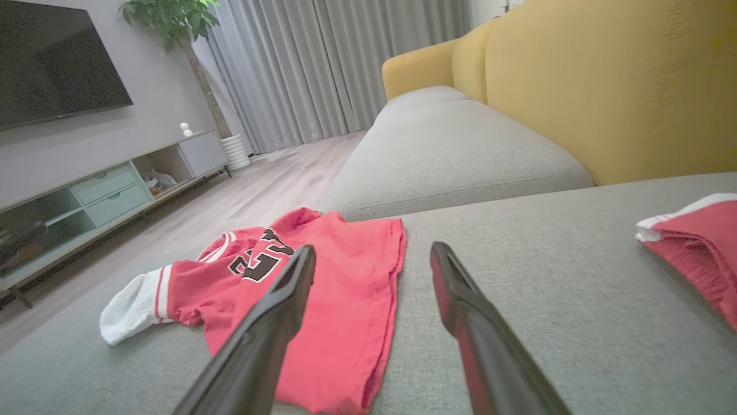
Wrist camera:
more remote of the surface at (631, 44) and the surface at (243, 329) ... the surface at (631, 44)
the surface at (369, 290) depth estimate ... 25 centimeters
camera depth of the surface at (165, 197) ... 217 centimeters
Euclidean the surface at (300, 234)–the surface at (165, 197) ... 231 centimeters
the surface at (300, 234) compared to the surface at (234, 41), nearer ... the surface at (300, 234)
the surface at (317, 236) distance from lens ... 38 centimeters
